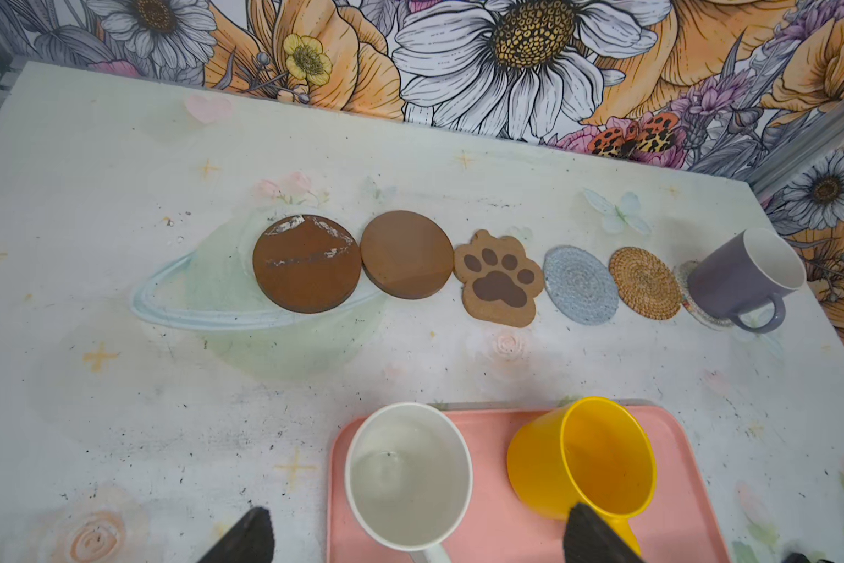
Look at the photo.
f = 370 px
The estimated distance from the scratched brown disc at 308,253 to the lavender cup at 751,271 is 51.5 centimetres.
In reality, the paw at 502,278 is 11.3 centimetres wide.
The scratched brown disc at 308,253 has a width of 10.8 centimetres.
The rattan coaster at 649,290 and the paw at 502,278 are 22.0 centimetres apart.
